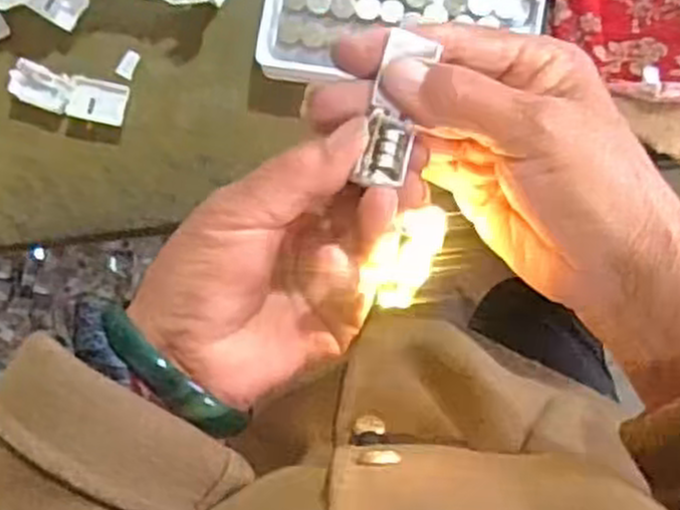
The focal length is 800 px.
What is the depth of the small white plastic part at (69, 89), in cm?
38.9
